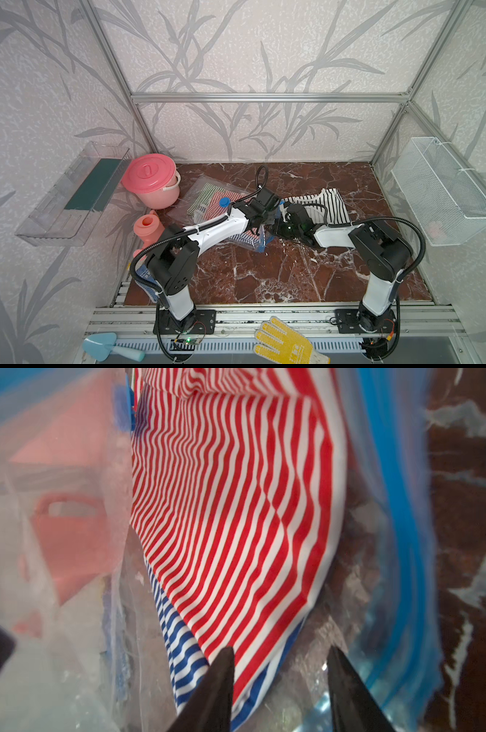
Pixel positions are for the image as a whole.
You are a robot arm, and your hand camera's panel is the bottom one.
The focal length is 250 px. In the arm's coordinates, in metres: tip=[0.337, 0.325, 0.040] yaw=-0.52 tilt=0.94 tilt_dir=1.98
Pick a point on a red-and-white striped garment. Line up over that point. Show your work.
Red-and-white striped garment: pixel (238, 506)
Going straight down, the gripper lands at: (324, 636)
Gap right in the image ≈ -0.054 m
Gap up in the image ≈ 0.059 m
Image right, in the arm's axes = (cos(yaw), sin(yaw)) = (cos(-0.52), sin(-0.52)) = (0.868, -0.497)
Image up, in the arm's axes = (-sin(yaw), cos(yaw)) = (0.497, 0.868)
Move = gap right × image right + gap up × image up = -0.054 × (0.868, -0.497) + 0.059 × (0.497, 0.868) = (-0.018, 0.078) m
New position = tip + move = (0.337, 0.325) + (-0.018, 0.078) = (0.319, 0.403) m
Distance to move = √((-0.018)² + 0.078²) = 0.080 m
Lined up to begin with (within 0.02 m)? 0.080 ≥ 0.02, so no
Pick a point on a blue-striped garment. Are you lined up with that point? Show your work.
Blue-striped garment: pixel (182, 646)
Going straight down, the gripper lands at: (324, 636)
Gap right in the image ≈ -0.105 m
Gap up in the image ≈ -0.031 m
Image right, in the arm's axes = (cos(yaw), sin(yaw)) = (cos(-0.52), sin(-0.52)) = (0.868, -0.497)
Image up, in the arm's axes = (-sin(yaw), cos(yaw)) = (0.497, 0.868)
Move = gap right × image right + gap up × image up = -0.105 × (0.868, -0.497) + (-0.031) × (0.497, 0.868) = (-0.107, 0.025) m
New position = tip + move = (0.337, 0.325) + (-0.107, 0.025) = (0.230, 0.350) m
Distance to move = √((-0.107)² + 0.025²) = 0.110 m
Lined up (within 0.02 m)? 0.110 ≥ 0.02, so no
